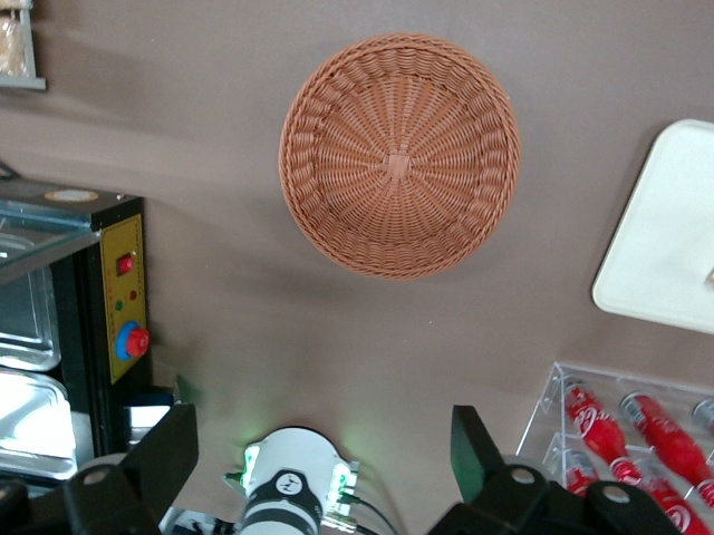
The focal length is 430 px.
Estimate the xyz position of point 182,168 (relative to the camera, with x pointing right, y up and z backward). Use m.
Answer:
(-0.251, 0.148, -0.610)

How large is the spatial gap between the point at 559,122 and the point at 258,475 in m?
0.668

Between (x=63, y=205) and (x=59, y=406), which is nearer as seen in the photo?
(x=63, y=205)

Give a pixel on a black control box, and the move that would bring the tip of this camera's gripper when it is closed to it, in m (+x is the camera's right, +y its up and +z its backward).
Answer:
(117, 317), offset (-0.326, -0.009, -0.438)

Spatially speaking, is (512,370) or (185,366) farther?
(185,366)

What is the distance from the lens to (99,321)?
0.569 m

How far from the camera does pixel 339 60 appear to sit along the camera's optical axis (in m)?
0.494

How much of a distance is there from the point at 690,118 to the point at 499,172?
0.812 feet

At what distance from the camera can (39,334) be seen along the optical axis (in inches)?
23.94

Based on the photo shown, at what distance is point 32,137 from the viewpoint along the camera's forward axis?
0.611 metres

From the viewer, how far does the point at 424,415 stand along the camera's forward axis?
0.725m

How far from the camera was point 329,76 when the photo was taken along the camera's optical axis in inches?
19.95

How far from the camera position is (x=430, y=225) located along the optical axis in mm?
599

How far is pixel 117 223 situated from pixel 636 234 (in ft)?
2.296

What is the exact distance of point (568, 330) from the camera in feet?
2.132

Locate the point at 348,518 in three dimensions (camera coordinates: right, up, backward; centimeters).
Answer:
(-2.1, -45.4, -79.4)

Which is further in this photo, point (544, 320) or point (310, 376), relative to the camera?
point (310, 376)

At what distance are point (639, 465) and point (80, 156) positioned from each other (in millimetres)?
891
